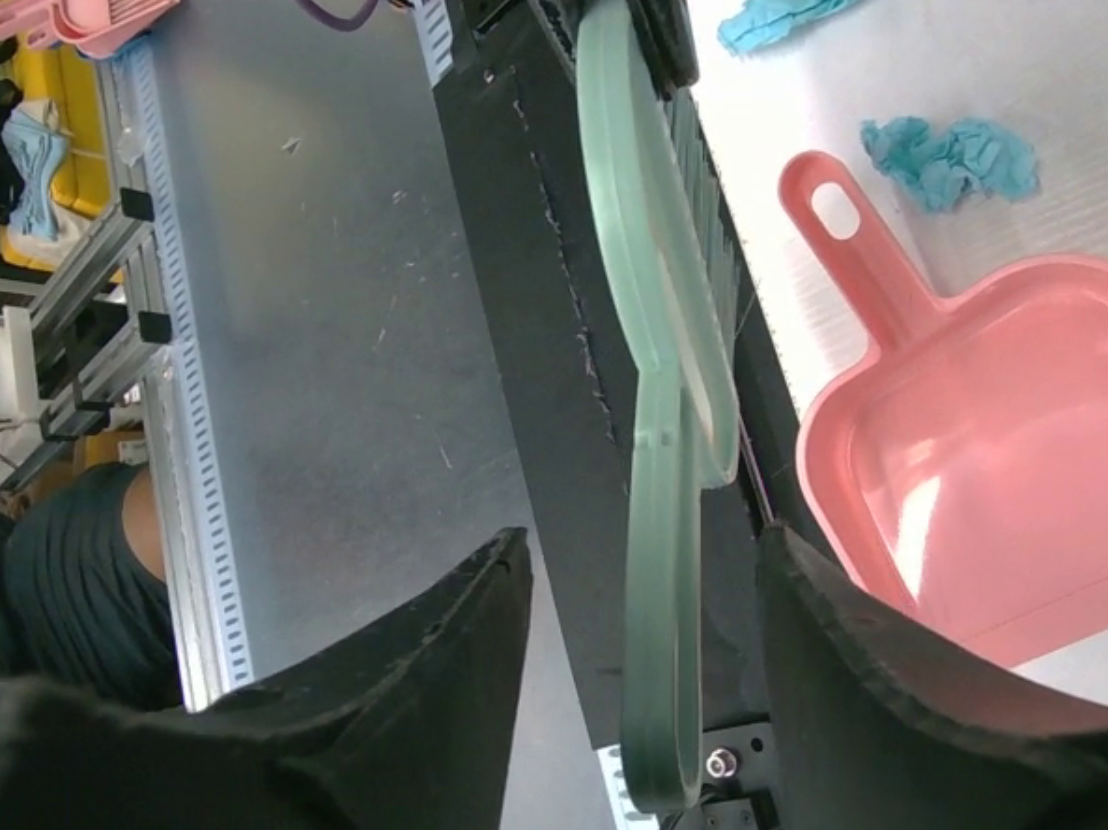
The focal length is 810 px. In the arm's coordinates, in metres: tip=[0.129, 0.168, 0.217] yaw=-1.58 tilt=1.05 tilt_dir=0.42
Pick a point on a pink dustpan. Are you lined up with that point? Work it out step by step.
Pink dustpan: pixel (1052, 481)
Where the gripper would land if lowered vertically: (953, 506)
Gap right in the picture ~ 0.036 m
Gap up in the picture ~ 0.009 m
Picture right, in the arm's axes = (cos(yaw), sin(yaw)) = (cos(-1.58), sin(-1.58)) = (-0.009, -1.000)
Picture up, in the arm's axes = (-sin(yaw), cos(yaw)) = (1.000, -0.009)
Move = gap right * picture right + gap up * picture up = 0.036 * (-0.009, -1.000) + 0.009 * (1.000, -0.009) = (0.009, -0.036) m
New position = tip + move = (0.129, 0.168) + (0.009, -0.036) = (0.138, 0.132) m
Distance to move = sqrt(0.009**2 + (-0.036)**2) = 0.037 m
Lined up (within 0.02 m)? 0.037 >= 0.02, so no
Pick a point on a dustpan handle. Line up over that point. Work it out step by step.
Dustpan handle: pixel (882, 285)
Where the gripper would land if lowered vertically: (953, 506)
Gap right in the picture ~ -0.017 m
Gap up in the picture ~ 0.084 m
Picture right, in the arm's axes = (cos(yaw), sin(yaw)) = (cos(-1.58), sin(-1.58)) = (-0.009, -1.000)
Picture up, in the arm's axes = (-sin(yaw), cos(yaw)) = (1.000, -0.009)
Move = gap right * picture right + gap up * picture up = -0.017 * (-0.009, -1.000) + 0.084 * (1.000, -0.009) = (0.084, 0.016) m
New position = tip + move = (0.129, 0.168) + (0.084, 0.016) = (0.213, 0.184) m
Distance to move = sqrt(0.084**2 + 0.016**2) = 0.086 m
Already lined up (within 0.02 m)? 0.086 >= 0.02, so no
